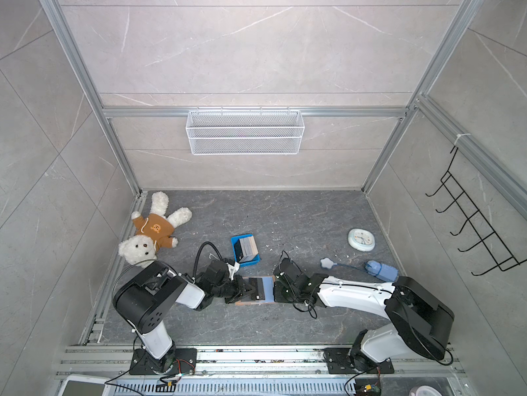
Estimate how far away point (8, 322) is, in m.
0.585
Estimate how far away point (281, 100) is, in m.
0.917
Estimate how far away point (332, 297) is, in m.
0.589
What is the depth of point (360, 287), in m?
0.536
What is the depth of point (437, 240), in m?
0.840
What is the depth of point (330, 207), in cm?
116.8
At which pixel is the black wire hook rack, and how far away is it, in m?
(464, 205), 0.736 m
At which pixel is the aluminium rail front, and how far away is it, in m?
(234, 371), 0.740 m
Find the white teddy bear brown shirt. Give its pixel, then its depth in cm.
(154, 230), 97.4 cm
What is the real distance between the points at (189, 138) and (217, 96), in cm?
18.8
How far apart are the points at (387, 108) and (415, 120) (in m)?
0.122
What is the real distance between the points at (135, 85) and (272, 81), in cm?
49.9
